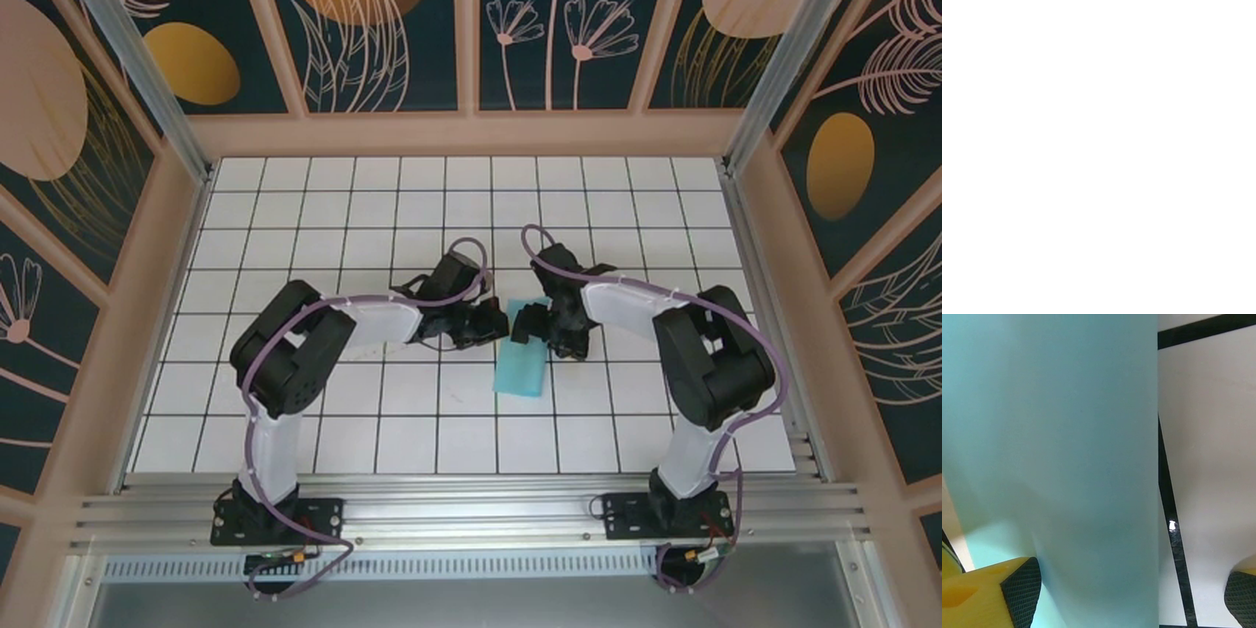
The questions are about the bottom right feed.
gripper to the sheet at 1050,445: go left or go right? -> left
